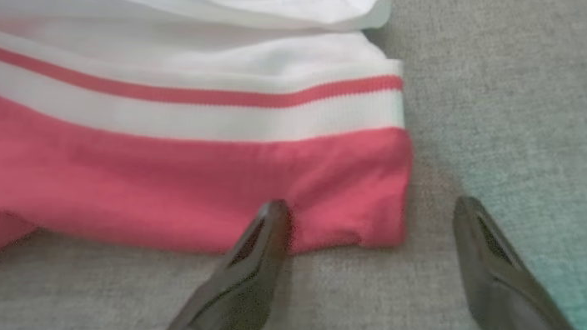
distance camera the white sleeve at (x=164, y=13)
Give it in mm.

119 millimeters

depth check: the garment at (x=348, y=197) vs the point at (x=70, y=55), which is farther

the point at (x=70, y=55)

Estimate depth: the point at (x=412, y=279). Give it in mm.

87 millimeters

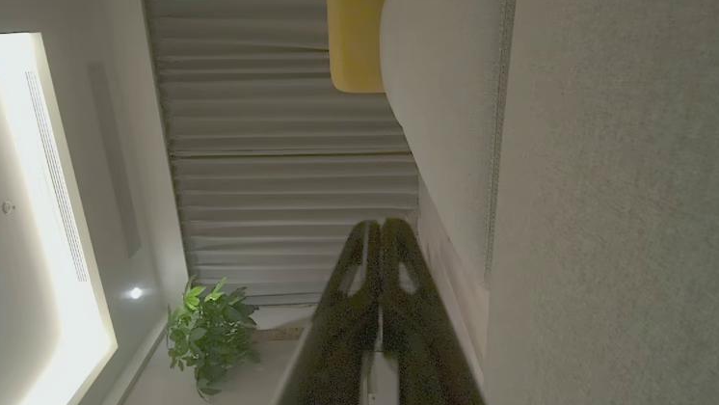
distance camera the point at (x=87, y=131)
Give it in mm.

3303 millimeters

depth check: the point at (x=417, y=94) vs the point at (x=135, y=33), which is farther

the point at (x=135, y=33)

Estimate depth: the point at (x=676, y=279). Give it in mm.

174 millimeters

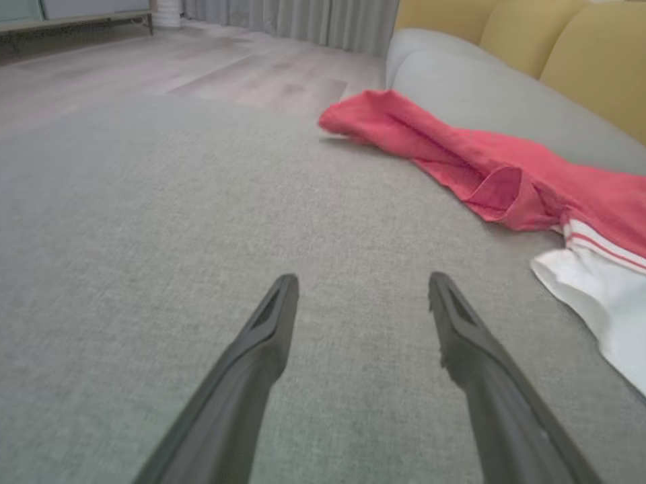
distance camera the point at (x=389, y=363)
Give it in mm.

145 millimeters

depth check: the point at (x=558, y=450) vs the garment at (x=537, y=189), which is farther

the garment at (x=537, y=189)

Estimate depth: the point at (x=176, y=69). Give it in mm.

1885 millimeters

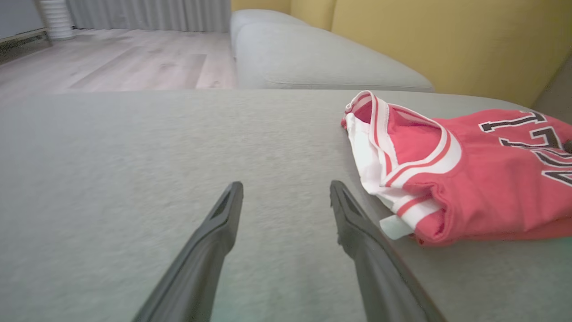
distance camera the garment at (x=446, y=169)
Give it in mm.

147 millimeters

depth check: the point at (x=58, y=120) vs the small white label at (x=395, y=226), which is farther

the point at (x=58, y=120)

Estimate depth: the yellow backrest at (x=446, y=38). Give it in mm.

674 millimeters

